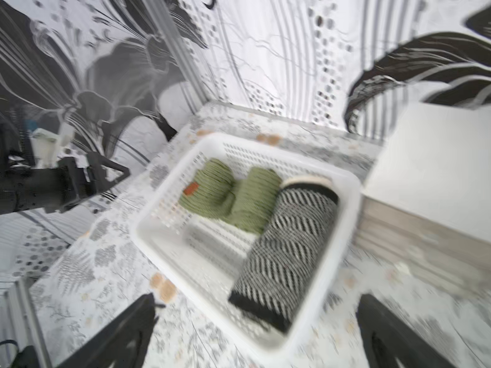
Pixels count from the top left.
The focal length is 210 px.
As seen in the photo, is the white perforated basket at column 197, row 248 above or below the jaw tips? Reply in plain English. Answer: In the photo, the white perforated basket at column 197, row 248 is above the jaw tips.
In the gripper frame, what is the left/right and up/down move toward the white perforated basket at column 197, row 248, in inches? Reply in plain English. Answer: The alignment correction needed for the white perforated basket at column 197, row 248 in the tool frame is 5 inches left and 9 inches down.
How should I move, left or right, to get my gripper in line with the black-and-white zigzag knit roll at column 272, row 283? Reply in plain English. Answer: Horizontally, the black-and-white zigzag knit roll is offset from the gripper to the right.
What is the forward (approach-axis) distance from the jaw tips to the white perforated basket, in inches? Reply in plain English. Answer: The approach depth from the fingertips to the white perforated basket is about 11 inches.
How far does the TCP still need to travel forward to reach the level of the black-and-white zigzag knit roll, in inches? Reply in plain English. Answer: To be level with the black-and-white zigzag knit roll, the gripper must still advance 5 inches.
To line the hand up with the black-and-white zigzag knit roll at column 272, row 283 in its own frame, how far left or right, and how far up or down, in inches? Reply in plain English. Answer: In the end effector's frame, pointing the fingers straight at the black-and-white zigzag knit roll at column 272, row 283 calls for a shift of 1 inch right and 5 inches down.
